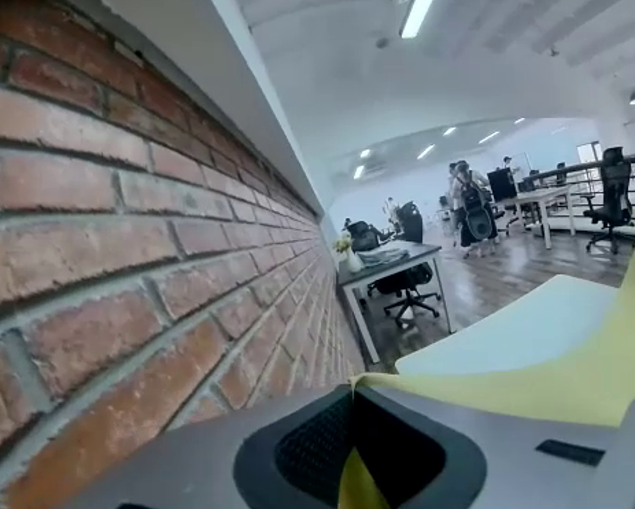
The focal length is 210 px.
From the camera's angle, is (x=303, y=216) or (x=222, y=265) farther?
(x=303, y=216)

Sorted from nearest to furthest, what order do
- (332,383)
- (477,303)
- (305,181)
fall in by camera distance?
(332,383) → (305,181) → (477,303)

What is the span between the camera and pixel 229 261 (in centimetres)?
32.0

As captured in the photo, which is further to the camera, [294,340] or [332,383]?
[332,383]

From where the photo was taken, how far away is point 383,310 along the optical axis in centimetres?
238.4

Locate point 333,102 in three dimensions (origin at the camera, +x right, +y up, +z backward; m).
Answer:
(0.168, 2.191, -2.690)

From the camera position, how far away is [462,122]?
2576 mm

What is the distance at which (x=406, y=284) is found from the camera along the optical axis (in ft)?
6.055

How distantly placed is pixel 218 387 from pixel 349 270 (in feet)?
5.004

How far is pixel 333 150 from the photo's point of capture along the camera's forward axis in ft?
9.082

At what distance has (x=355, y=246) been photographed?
2.969m

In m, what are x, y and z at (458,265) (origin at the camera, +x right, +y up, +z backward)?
(2.171, -0.116, -2.749)

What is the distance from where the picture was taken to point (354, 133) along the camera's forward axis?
2726mm

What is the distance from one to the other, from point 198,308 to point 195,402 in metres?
0.099

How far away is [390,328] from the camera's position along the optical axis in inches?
75.32

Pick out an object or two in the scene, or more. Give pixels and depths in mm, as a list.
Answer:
- table (535, 324): 293 mm

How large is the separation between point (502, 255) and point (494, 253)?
239 mm

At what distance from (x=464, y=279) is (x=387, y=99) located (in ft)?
9.155
